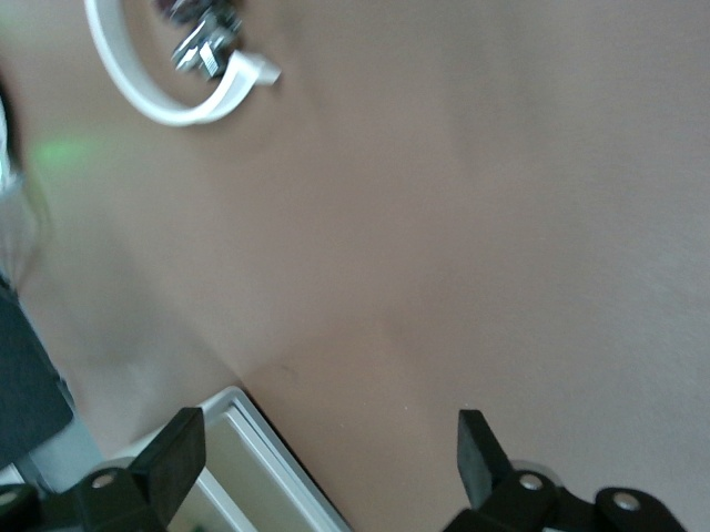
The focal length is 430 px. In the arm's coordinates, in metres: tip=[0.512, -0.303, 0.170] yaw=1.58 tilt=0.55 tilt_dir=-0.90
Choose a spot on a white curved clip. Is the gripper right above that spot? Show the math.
White curved clip: pixel (247, 71)
Where the gripper would land: (449, 266)
Offset right in the picture ≈ -0.148 m
Offset up in the picture ≈ 0.131 m
Picture right, in the arm's axes = (cos(yaw), sin(yaw)) = (cos(1.58), sin(1.58)) = (-0.009, 1.000)
Picture up, in the arm's axes = (-sin(yaw), cos(yaw)) = (-1.000, -0.009)
Move = offset right × picture right + offset up × picture up = -0.148 × (-0.009, 1.000) + 0.131 × (-1.000, -0.009) = (-0.130, -0.149) m
Target = tip + move = (0.512, -0.303) + (-0.130, -0.149) = (0.382, -0.452) m
Distance to move = √((-0.130)² + (-0.149)²) = 0.198 m
Lined up (within 0.02 m)? 0.198 ≥ 0.02, so no
